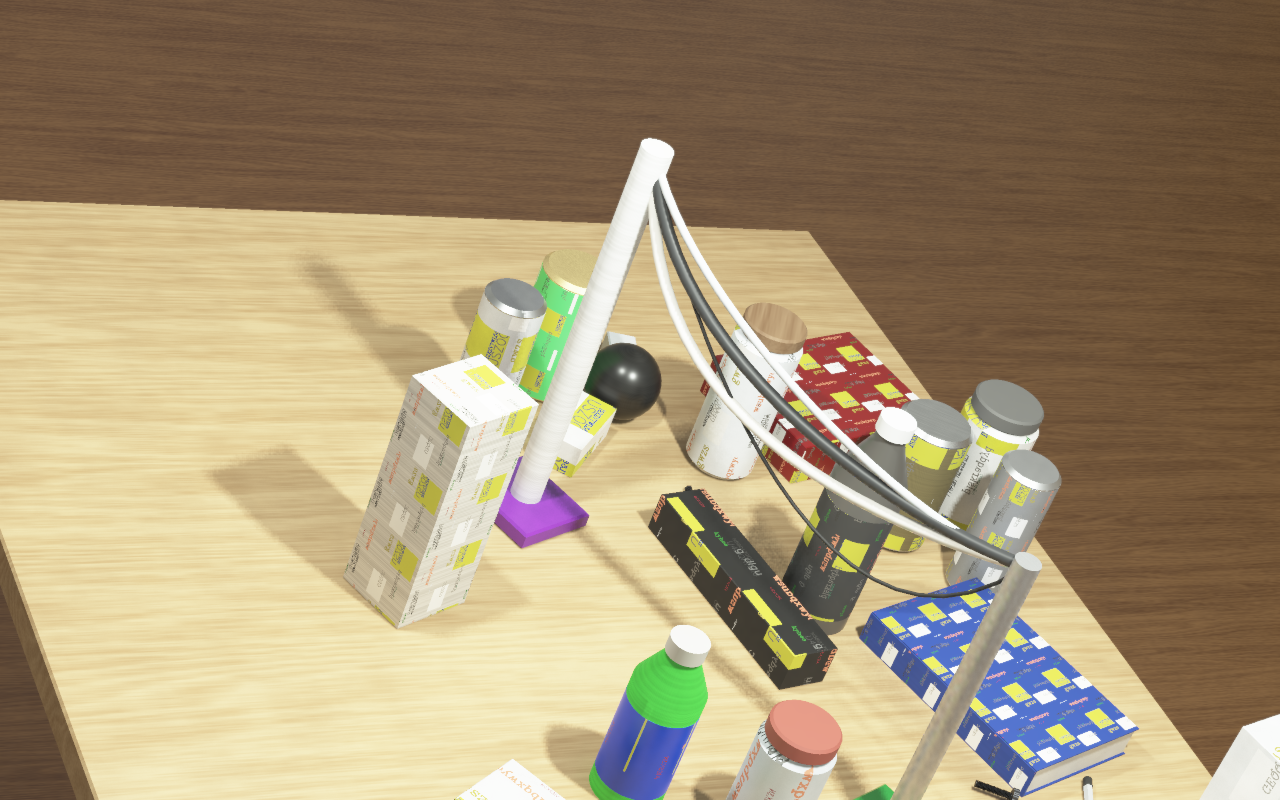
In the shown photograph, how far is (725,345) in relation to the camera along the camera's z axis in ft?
6.90

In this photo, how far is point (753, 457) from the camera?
242.0 centimetres

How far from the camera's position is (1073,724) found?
7.408 ft

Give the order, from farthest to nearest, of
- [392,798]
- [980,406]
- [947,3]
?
[947,3], [980,406], [392,798]

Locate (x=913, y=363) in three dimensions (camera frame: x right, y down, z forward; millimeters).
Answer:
(398, -53, 4124)

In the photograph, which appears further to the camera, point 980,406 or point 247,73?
point 247,73

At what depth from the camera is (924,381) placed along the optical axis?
4093 mm

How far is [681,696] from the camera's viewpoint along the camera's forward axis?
1.99 m

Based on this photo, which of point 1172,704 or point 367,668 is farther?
point 1172,704

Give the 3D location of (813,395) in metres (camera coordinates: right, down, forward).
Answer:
(0.153, -0.004, 2.505)

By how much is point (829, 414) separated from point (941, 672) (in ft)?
1.04

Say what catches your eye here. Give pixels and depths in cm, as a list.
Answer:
- jar [715,424]: 239.8 cm

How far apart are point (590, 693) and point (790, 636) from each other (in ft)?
0.58

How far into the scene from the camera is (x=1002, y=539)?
92.83 inches

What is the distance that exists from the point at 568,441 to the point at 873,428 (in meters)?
0.30

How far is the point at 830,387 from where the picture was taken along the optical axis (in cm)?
252.5

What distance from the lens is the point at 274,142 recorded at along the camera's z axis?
159.25 inches

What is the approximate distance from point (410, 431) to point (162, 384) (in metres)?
0.31
